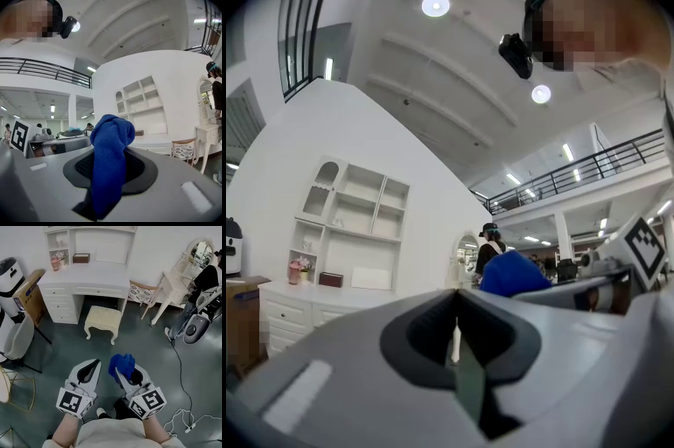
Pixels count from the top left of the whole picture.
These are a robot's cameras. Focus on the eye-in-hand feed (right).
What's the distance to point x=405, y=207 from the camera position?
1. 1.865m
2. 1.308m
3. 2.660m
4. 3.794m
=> 2
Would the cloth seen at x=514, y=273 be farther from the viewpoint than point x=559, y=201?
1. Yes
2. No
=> 2
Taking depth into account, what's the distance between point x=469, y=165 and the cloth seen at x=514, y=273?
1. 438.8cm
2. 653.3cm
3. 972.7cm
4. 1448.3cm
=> 2
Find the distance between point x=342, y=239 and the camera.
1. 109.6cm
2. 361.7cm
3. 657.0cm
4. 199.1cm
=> 1
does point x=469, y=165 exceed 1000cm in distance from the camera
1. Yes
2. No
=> 2
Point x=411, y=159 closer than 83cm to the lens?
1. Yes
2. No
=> 2
